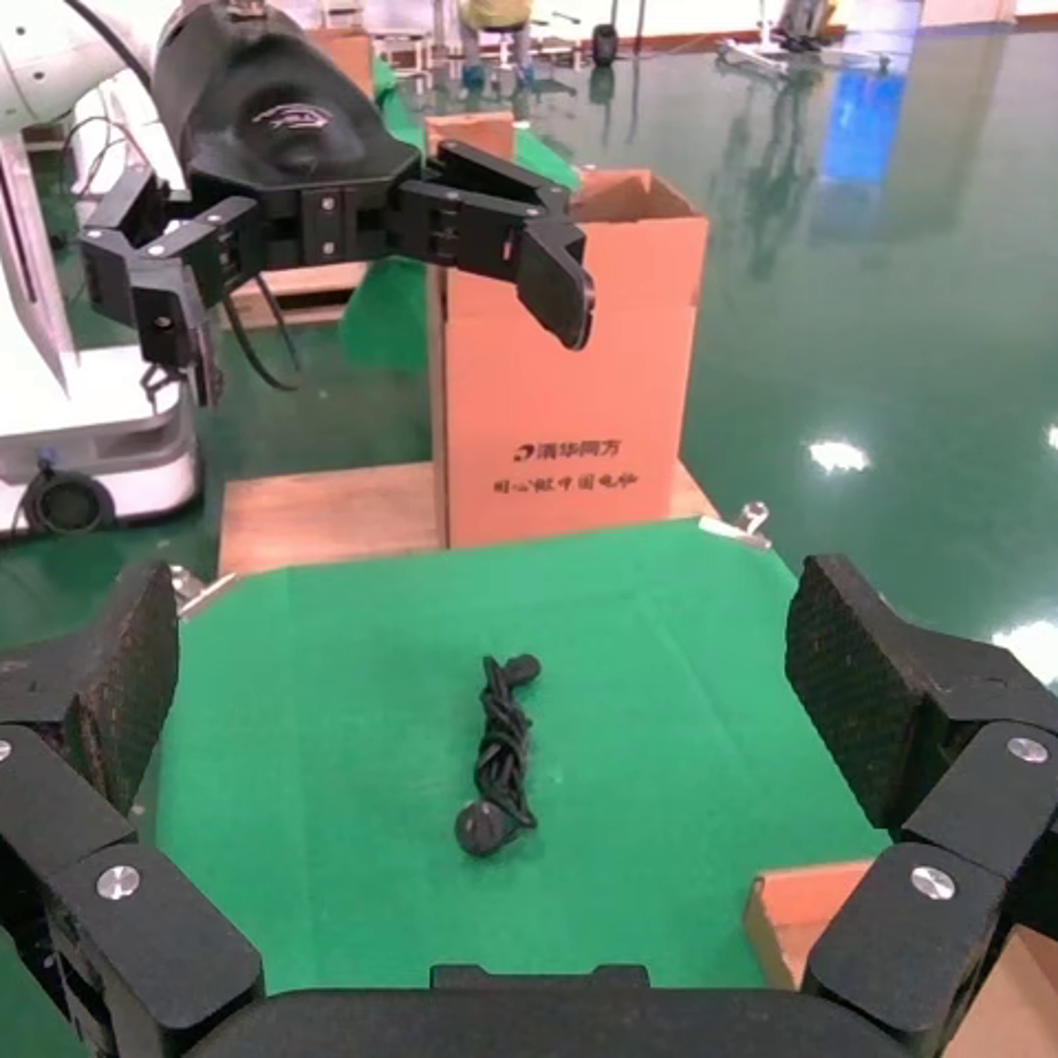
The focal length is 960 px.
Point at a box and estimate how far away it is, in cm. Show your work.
Pixel: (554, 417)
Endpoints: (433, 363), (690, 352)
Apparent size = √((690 − 433)² + (363 − 352)²) = 257 px
Physical size ≈ 41.3 cm
Distance = focal length × physical size / apparent size = 960 × 41.3 / 257 = 154.3 cm
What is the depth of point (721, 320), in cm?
295.7
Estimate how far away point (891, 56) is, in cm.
601.6
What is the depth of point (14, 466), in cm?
201.4
